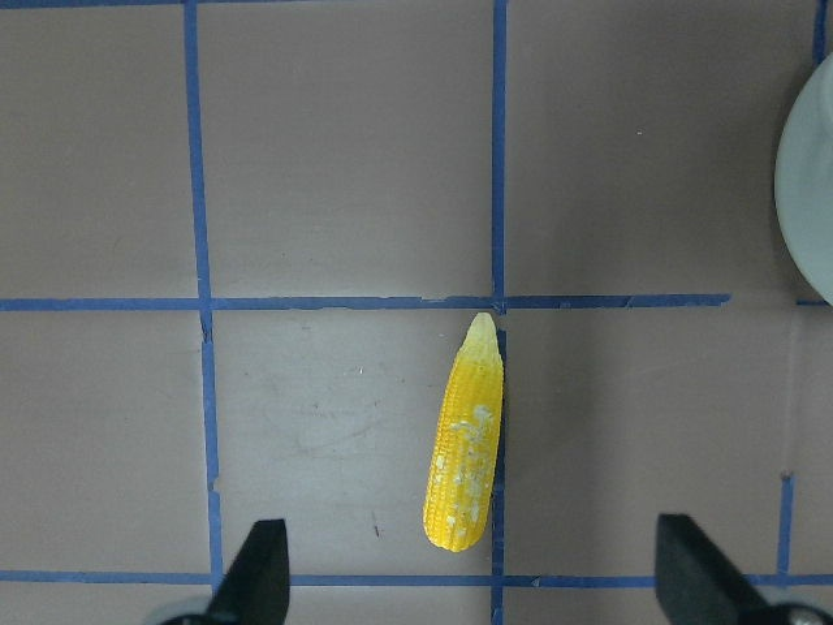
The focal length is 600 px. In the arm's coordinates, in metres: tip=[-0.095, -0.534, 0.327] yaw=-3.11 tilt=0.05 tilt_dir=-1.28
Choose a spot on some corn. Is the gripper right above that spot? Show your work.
Corn: pixel (461, 475)
Where the gripper would land: (443, 356)
Gap right in the picture ≈ 0.010 m
Gap up in the picture ≈ -0.084 m
Picture right, in the arm's axes = (cos(yaw), sin(yaw)) = (cos(-3.11), sin(-3.11)) = (-1.000, -0.032)
Picture up, in the arm's axes = (-sin(yaw), cos(yaw)) = (0.032, -1.000)
Move = gap right × picture right + gap up × picture up = 0.010 × (-1.000, -0.032) + (-0.084) × (0.032, -1.000) = (-0.013, 0.084) m
New position = tip + move = (-0.095, -0.534) + (-0.013, 0.084) = (-0.108, -0.450) m
Distance to move = √((-0.013)² + 0.084²) = 0.085 m
Lined up (within 0.02 m)? 0.085 ≥ 0.02, so no
